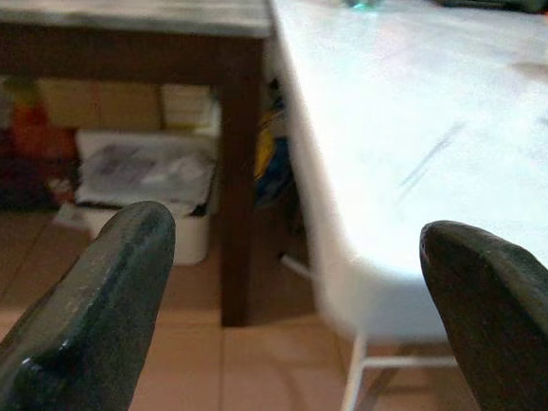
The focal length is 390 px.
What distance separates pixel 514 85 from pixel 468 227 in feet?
1.19

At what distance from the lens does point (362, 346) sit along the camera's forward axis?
2.494 ft

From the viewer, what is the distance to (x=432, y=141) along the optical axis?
0.26 m

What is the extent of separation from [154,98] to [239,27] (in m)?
0.60

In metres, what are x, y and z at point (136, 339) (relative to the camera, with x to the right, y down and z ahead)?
(-0.027, 0.026, 0.075)

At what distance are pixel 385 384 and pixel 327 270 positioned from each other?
81.8 centimetres

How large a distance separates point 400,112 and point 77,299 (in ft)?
0.92

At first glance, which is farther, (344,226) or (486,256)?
(344,226)

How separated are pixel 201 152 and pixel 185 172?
0.11 m

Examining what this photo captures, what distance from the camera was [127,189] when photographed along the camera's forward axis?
0.94 meters

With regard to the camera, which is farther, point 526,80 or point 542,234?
point 526,80

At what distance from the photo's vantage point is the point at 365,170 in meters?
0.22

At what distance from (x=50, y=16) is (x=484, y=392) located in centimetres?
57.6

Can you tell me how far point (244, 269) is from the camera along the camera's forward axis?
2.725 ft

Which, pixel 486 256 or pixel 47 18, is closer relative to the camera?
pixel 486 256

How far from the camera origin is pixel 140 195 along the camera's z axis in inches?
36.60

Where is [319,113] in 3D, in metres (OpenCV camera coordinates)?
(0.034, -0.068, 0.282)

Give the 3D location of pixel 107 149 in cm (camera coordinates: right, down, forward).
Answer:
(-46.6, -15.9, 107.3)

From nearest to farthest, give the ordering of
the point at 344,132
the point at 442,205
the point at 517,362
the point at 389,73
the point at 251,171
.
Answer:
the point at 517,362, the point at 442,205, the point at 344,132, the point at 389,73, the point at 251,171

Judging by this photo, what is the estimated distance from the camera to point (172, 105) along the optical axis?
108.4 centimetres

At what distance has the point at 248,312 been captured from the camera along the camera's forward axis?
1.01m

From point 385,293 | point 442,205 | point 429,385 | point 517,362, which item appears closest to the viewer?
point 517,362

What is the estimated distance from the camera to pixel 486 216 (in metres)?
0.19
